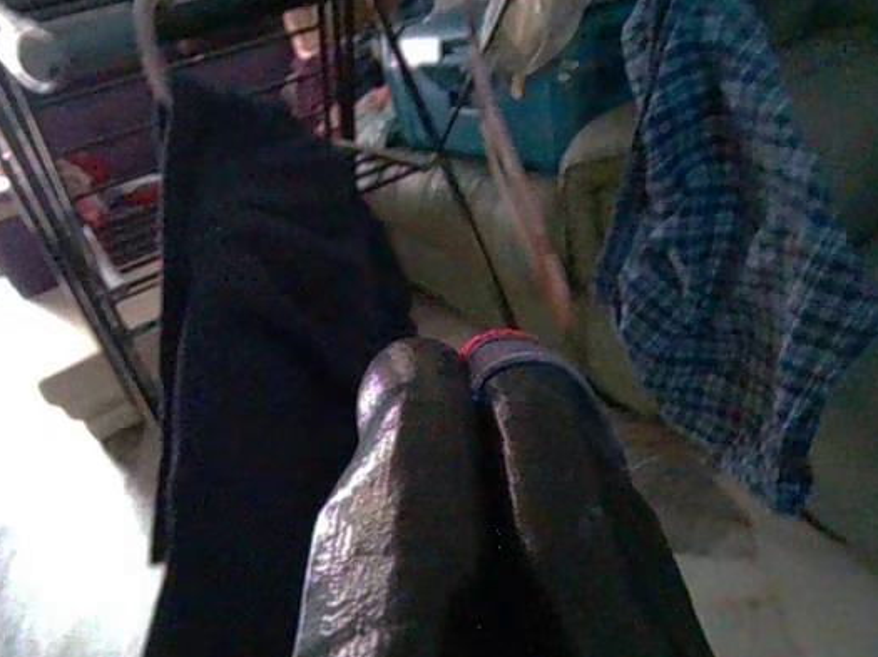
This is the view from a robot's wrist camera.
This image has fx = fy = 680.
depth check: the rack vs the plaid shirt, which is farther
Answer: plaid shirt
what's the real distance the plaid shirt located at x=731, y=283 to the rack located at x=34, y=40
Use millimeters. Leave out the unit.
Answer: 465
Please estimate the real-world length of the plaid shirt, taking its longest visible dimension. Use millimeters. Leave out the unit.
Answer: 375
